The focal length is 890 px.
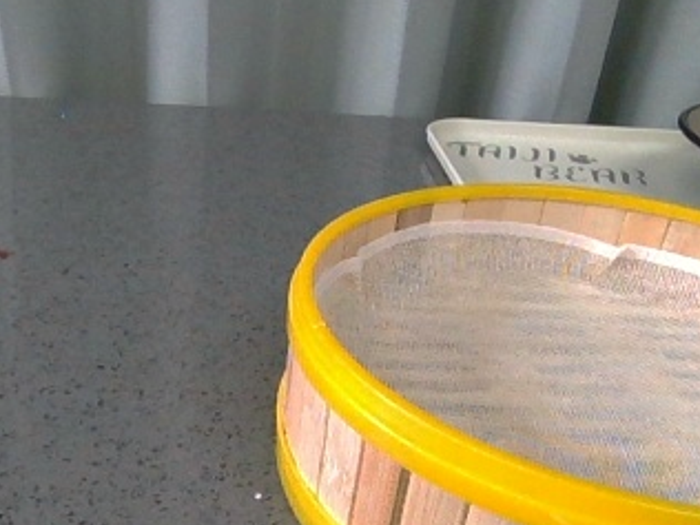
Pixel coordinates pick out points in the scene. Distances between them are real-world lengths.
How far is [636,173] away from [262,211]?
290mm

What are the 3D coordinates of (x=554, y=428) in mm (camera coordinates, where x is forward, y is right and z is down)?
(298, 67, 55)

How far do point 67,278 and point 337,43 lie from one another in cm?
36.7

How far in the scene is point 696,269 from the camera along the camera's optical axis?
39.0 cm

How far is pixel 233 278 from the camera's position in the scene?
1.457 ft

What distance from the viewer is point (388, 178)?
2.049 feet

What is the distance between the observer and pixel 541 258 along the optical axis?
0.399 meters

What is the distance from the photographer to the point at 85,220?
1.627 feet

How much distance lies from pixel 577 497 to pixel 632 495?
0.013m

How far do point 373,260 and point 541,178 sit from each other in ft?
1.016

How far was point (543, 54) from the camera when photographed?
2.371 feet

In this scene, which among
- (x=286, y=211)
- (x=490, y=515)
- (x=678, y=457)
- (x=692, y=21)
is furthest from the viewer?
(x=692, y=21)

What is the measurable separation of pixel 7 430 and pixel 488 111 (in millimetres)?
541

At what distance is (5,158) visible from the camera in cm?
58.4

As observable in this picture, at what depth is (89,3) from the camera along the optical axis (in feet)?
2.283

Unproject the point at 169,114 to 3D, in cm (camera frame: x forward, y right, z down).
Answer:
(72.1, -14.6, -11.9)

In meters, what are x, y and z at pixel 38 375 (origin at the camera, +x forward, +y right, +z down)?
(0.342, -0.125, 0.045)

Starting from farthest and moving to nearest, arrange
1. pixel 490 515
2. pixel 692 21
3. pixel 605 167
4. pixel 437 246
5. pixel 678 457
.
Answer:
pixel 692 21, pixel 605 167, pixel 437 246, pixel 678 457, pixel 490 515

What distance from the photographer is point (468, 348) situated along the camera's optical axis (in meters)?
0.339

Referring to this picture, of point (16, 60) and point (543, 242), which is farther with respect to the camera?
point (16, 60)

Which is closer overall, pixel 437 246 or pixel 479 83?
pixel 437 246

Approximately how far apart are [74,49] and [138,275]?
0.342 metres

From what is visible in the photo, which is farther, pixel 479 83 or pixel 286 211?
pixel 479 83
